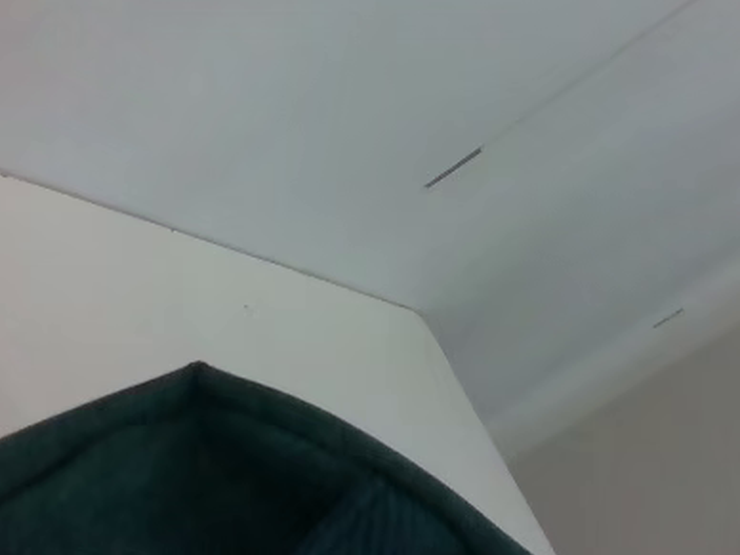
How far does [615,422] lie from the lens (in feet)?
5.08

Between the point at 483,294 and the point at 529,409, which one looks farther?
the point at 529,409

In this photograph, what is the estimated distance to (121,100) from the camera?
0.51m

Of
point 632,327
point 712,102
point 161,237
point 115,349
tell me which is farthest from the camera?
point 632,327

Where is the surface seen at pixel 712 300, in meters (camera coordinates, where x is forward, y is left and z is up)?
(1.349, -0.397, -0.027)

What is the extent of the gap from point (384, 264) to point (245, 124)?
10.40 inches

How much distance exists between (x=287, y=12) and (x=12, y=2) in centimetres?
12.1

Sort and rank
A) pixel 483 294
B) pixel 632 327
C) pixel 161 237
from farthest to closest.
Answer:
pixel 632 327, pixel 483 294, pixel 161 237

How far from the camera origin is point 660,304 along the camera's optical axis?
4.105 ft

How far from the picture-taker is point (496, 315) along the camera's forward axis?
1.04 m

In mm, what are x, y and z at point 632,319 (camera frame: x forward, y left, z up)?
(1253, -283, -45)

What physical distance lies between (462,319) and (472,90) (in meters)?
0.39

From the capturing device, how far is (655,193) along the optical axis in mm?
929

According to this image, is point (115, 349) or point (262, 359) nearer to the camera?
point (115, 349)

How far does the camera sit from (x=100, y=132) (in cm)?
52.3

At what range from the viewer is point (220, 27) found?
492 mm

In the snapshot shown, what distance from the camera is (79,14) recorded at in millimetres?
447

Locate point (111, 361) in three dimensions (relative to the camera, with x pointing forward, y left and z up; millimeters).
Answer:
(513, 113, -37)

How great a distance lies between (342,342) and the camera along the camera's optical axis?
76.6cm

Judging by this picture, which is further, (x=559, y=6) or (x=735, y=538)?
(x=735, y=538)

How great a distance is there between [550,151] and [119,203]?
1.002ft

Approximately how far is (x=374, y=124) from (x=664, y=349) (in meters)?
0.91

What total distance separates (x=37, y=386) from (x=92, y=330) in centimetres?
6.2
